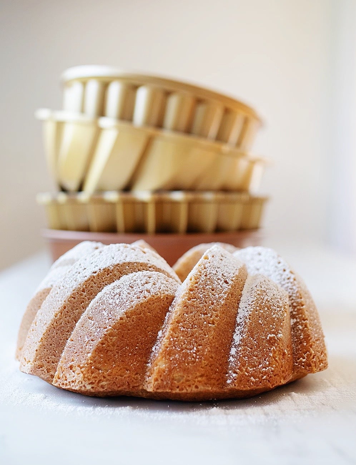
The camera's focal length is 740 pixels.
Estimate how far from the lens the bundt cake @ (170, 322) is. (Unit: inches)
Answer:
It's 21.4 inches away.
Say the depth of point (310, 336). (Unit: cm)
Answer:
About 58.4 centimeters.
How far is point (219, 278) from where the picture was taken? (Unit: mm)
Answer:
That's 568 millimeters.
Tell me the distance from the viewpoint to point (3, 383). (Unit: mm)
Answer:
Estimated at 576 millimeters.
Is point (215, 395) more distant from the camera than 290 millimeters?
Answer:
yes
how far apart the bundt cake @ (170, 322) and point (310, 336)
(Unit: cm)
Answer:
About 11.9 centimeters, straight-line.
